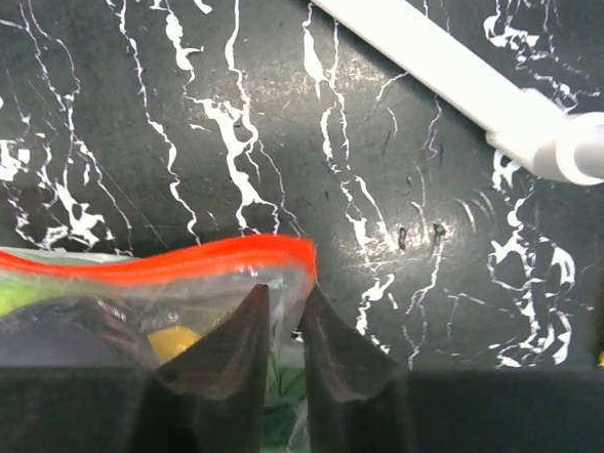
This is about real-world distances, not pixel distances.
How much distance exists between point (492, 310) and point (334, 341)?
0.704 ft

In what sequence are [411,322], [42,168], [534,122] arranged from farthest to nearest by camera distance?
1. [411,322]
2. [42,168]
3. [534,122]

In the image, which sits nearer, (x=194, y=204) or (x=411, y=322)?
(x=194, y=204)

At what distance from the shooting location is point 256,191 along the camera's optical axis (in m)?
0.26

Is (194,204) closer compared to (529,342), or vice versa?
(194,204)

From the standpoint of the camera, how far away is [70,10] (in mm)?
231

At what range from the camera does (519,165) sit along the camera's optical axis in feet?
0.85

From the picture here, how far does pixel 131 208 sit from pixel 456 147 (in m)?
0.19

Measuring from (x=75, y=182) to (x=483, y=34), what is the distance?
241 mm

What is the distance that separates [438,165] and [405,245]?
50 millimetres

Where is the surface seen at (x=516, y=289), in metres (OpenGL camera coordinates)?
(0.132, -0.039, -0.276)

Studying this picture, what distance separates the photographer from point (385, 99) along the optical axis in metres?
0.25

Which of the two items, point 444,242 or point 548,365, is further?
point 548,365

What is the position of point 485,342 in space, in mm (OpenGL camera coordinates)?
(116, -74, -283)

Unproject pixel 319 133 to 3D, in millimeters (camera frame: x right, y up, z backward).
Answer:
(9, 52, -251)

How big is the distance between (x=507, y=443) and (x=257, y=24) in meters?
0.24

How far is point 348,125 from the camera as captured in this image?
0.822 feet

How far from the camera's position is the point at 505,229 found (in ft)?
0.88

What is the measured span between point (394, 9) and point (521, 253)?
159 mm

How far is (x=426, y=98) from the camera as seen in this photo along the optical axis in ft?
0.82

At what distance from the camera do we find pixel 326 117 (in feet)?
0.82

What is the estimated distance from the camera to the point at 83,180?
0.819 ft

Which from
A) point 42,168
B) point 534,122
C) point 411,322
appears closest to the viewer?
point 534,122
